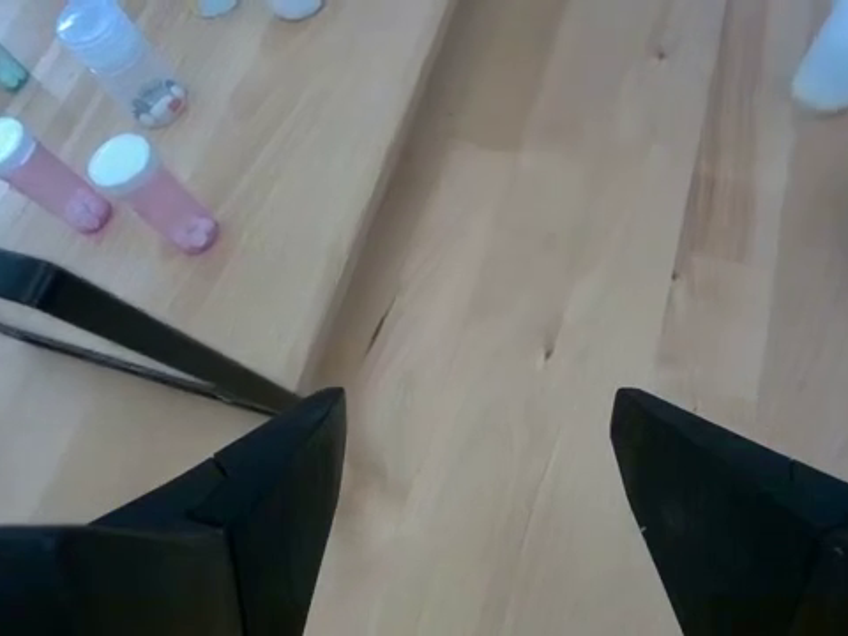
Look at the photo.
**Someone who gets it wrong says the pink bottle seen at (9, 156) is on which side of the gripper in the camera view, left or right?**
right

**The pink bottle seen at (9, 156) lands on which side, left or right, if the image is flipped side-to-side?**
right

